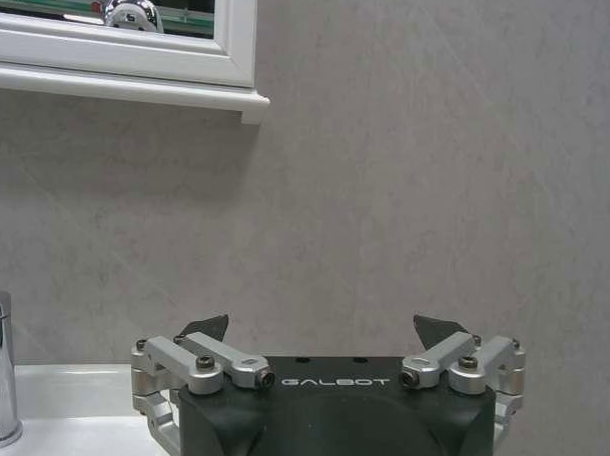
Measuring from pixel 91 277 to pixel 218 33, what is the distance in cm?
37.1

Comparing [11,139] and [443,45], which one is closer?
[11,139]

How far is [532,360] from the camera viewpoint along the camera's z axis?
0.687m

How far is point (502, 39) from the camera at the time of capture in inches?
23.83

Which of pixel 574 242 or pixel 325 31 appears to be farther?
pixel 574 242

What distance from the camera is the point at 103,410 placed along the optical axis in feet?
1.761

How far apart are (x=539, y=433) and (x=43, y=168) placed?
3.033 feet

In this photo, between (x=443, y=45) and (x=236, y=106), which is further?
(x=443, y=45)

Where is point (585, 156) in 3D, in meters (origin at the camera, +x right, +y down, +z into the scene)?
(0.470, -0.120, 0.651)

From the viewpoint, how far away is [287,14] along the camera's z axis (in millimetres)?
551

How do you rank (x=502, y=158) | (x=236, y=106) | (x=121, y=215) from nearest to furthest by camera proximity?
1. (x=236, y=106)
2. (x=121, y=215)
3. (x=502, y=158)

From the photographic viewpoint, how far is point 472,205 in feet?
2.066

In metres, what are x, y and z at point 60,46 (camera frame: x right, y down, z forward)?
(-0.265, -0.197, 0.419)

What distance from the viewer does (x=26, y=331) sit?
0.535m

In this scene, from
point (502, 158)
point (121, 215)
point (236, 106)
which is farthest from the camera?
point (502, 158)

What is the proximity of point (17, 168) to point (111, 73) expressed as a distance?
208 millimetres

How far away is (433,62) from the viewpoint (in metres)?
0.592

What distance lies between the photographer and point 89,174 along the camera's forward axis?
1.747ft

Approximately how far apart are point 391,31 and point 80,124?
46.0 centimetres

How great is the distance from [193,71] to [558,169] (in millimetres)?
590

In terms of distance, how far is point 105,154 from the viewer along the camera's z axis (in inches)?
21.02

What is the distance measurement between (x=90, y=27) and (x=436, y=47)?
0.467m

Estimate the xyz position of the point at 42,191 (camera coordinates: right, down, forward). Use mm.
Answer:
(-357, -50, 523)
